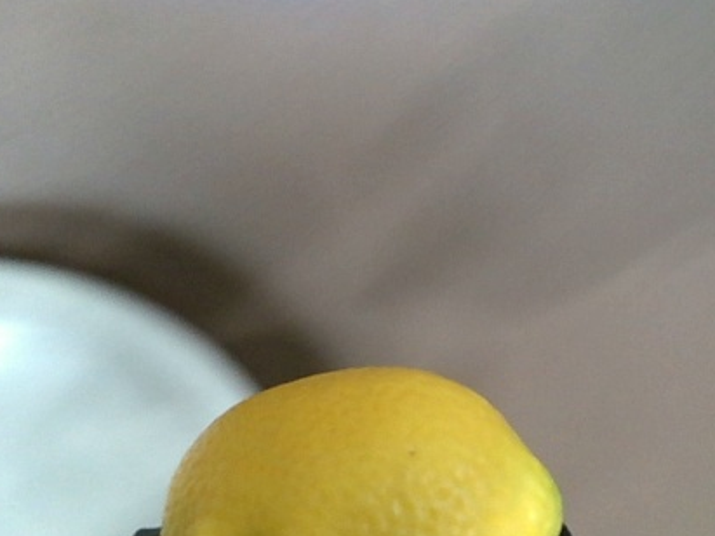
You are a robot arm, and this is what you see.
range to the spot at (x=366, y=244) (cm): 22.1
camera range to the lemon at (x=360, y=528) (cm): 11.2
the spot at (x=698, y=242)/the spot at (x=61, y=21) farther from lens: spot at (x=698, y=242)
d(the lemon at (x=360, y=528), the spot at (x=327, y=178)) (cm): 12.3
